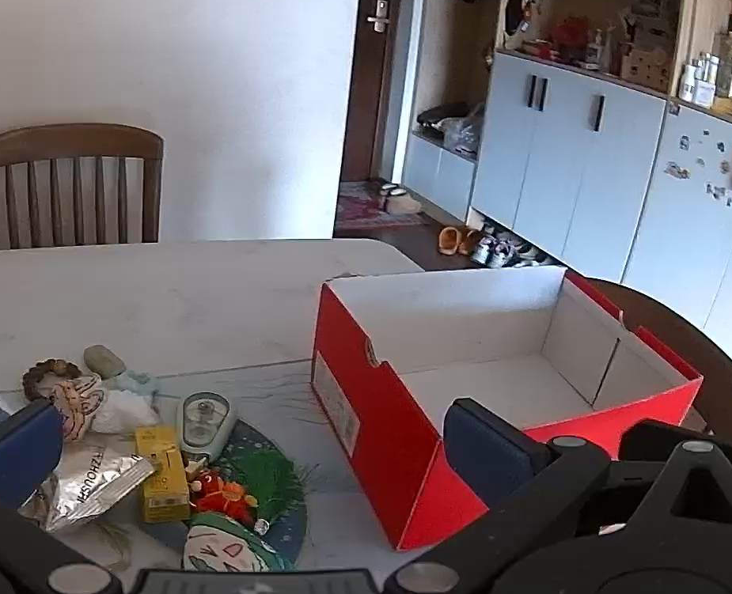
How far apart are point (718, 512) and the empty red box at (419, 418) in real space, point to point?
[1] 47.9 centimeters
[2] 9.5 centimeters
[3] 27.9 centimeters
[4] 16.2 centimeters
3
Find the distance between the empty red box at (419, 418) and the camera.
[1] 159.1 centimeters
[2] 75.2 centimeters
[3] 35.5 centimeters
3
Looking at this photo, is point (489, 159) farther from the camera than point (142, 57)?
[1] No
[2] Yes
2
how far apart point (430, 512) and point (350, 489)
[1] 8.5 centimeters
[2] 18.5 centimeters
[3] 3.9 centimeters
1
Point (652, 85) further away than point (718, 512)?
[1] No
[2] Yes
2
